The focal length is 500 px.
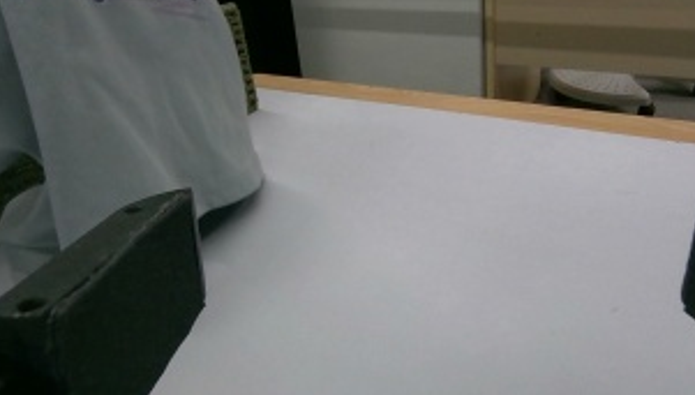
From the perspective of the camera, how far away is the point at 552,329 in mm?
252

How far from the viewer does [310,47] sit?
6.090 feet

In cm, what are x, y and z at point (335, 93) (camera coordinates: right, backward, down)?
(-1.4, -65.0, -13.5)

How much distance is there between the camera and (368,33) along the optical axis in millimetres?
1712

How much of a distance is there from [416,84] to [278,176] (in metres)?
1.362

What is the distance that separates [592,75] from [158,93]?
6.265ft

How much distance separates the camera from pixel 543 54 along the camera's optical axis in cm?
144.9

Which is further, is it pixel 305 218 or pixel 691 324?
pixel 305 218

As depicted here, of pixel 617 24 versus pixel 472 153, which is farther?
pixel 617 24

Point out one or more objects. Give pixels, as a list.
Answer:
- shirt (81,45)

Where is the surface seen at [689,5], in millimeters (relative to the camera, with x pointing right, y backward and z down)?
(852, -1147, -478)

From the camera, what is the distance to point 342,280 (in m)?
0.311

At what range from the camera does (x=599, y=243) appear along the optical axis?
30.2 centimetres

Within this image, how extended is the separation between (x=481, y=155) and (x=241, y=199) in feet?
0.666

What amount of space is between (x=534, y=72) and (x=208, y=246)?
1.871 m

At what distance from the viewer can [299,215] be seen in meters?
0.382

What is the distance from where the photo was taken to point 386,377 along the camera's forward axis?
24.5cm

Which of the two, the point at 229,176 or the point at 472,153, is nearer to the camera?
the point at 229,176
